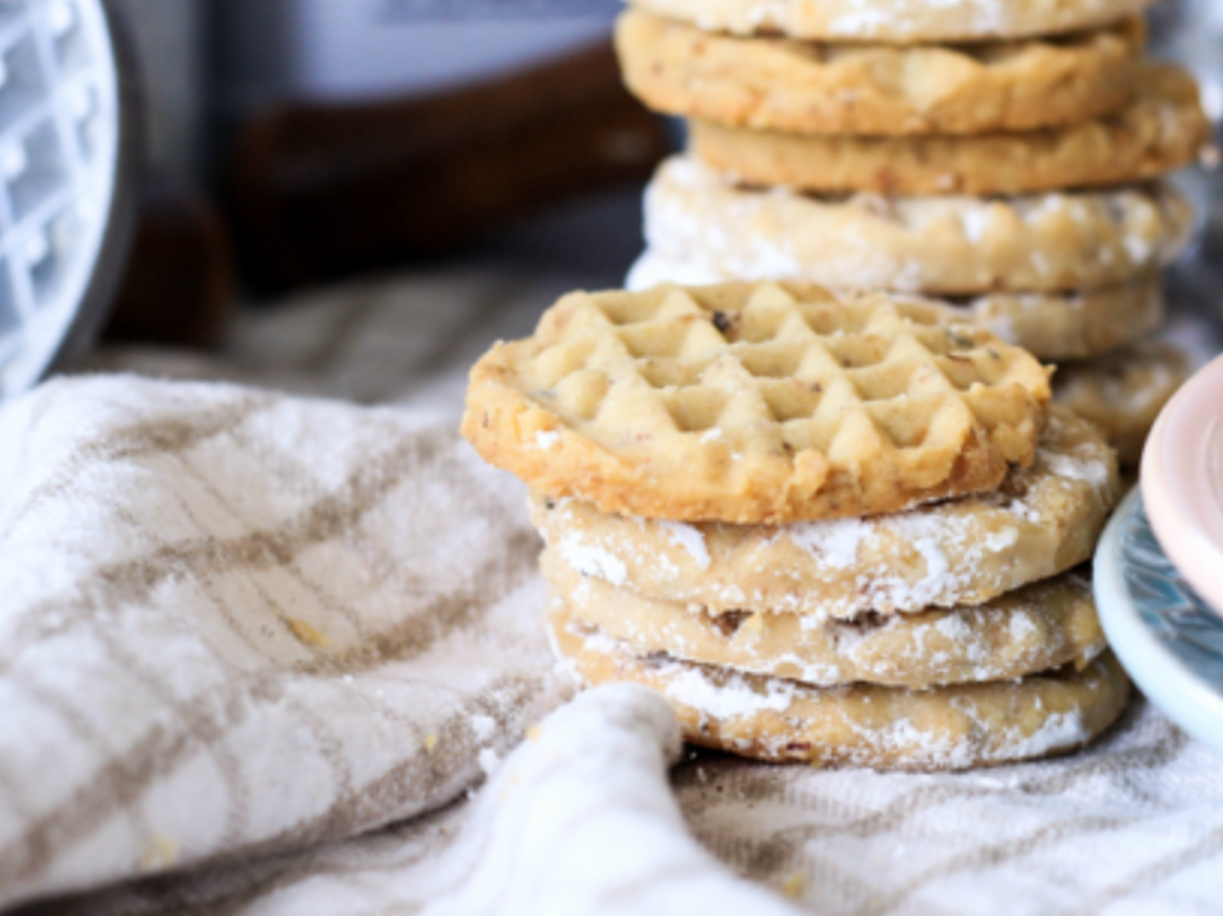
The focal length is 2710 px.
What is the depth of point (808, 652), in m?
0.283
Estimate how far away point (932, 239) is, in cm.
32.7
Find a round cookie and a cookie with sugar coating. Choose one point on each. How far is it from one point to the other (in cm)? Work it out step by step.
Round cookie: at (751, 402), depth: about 29.0 cm
Cookie with sugar coating: at (857, 549), depth: about 27.9 cm
Gap in the image plane: about 1.8 cm
Depth gap = 29.0 - 27.9 = 1.1 cm
Distance = sqrt(gap in the image plane^2 + depth gap^2) = sqrt(1.8^2 + 1.1^2) = 2.1 cm
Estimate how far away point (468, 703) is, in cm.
29.8
